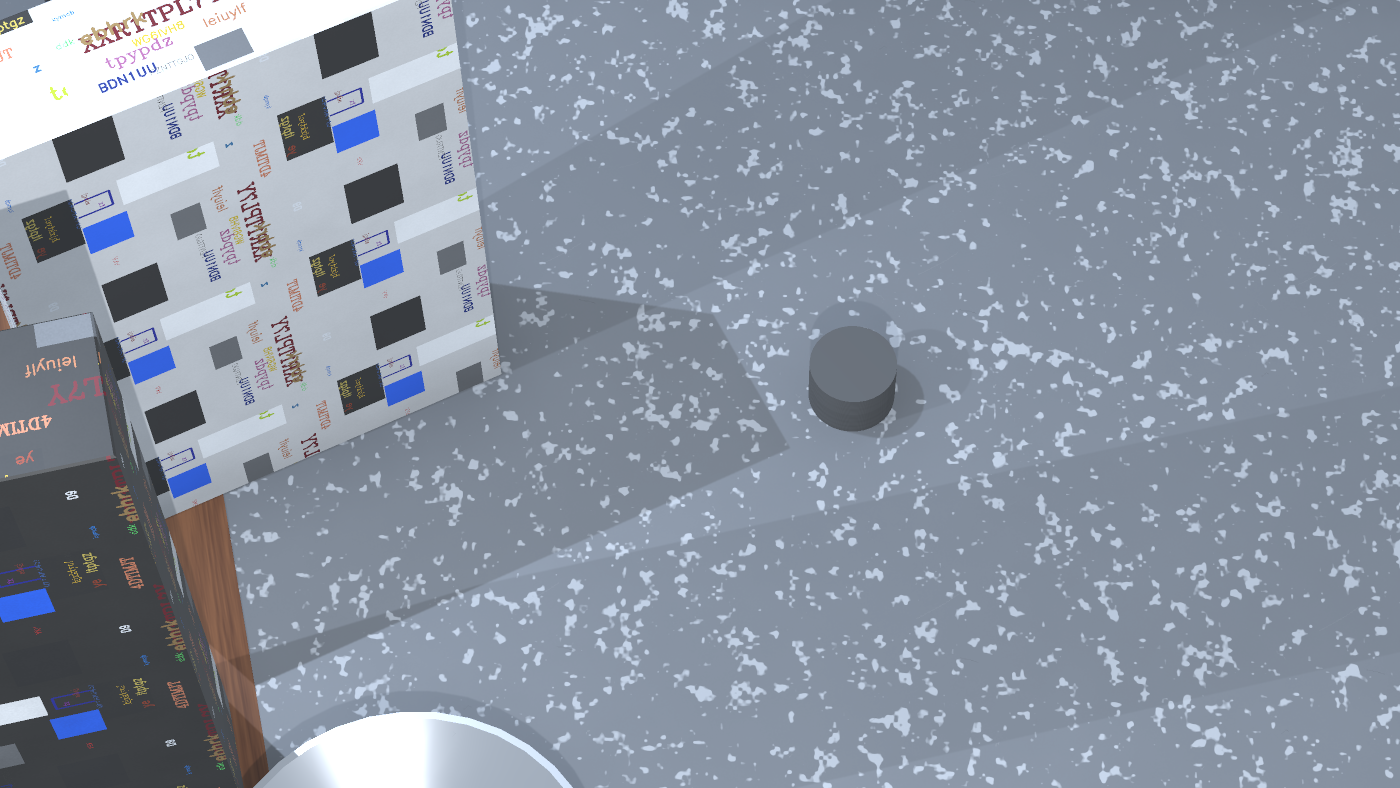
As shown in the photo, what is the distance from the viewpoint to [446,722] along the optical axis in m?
1.278

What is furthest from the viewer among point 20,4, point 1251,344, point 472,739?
point 20,4

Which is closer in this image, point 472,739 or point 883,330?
point 472,739

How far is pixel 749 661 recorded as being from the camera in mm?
1314

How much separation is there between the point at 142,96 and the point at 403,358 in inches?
9.79

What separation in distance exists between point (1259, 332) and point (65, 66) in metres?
0.542

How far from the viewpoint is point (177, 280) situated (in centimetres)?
120.7

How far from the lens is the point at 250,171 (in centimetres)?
117.1

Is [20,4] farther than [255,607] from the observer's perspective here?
Yes

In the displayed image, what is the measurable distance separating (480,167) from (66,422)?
444mm

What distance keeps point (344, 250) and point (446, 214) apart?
1.69 inches

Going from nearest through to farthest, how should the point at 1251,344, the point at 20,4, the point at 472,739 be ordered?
the point at 472,739 → the point at 1251,344 → the point at 20,4

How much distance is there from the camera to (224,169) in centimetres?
116.3

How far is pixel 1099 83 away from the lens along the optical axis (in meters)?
1.450

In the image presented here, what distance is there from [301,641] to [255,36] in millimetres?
302

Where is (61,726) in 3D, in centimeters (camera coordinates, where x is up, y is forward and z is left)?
(-12.0, 116.6, 23.1)

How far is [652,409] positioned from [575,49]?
19.0 centimetres

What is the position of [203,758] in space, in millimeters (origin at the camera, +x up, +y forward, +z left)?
(-138, 1218, 188)

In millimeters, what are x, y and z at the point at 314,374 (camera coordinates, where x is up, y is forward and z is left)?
(8, 1309, 157)

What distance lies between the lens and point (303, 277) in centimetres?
124.6

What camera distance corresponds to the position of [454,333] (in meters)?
1.333

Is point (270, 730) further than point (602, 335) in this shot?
No

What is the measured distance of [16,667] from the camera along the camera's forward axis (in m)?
1.117
